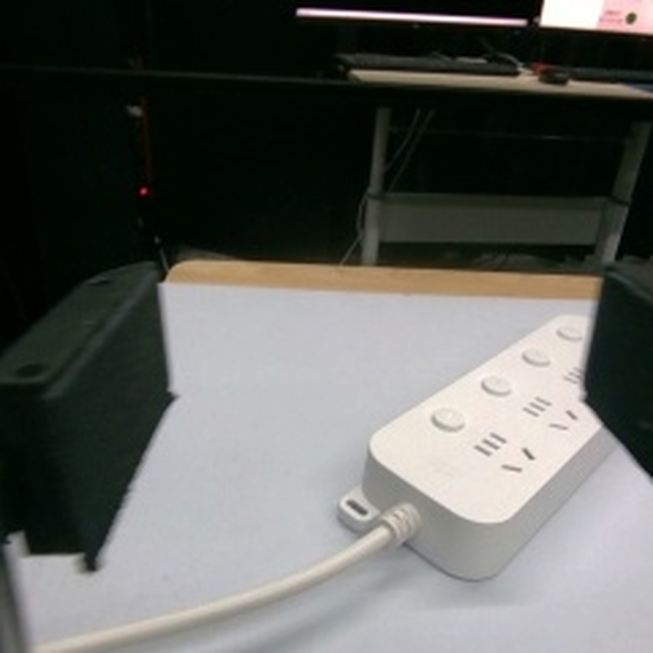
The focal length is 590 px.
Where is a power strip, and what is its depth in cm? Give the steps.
Location: (499, 442)
Edge pixels: (448, 387), (538, 527)
Apparent span = √((538 − 448)² + (527 − 387)²) = 166 px
Real span ≈ 7.9 cm
Depth = focal length × real span ÷ apparent span = 590 × 7.9 ÷ 166 = 28.1 cm
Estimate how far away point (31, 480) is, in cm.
7.4
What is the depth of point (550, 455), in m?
0.262
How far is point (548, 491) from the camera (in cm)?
25.4
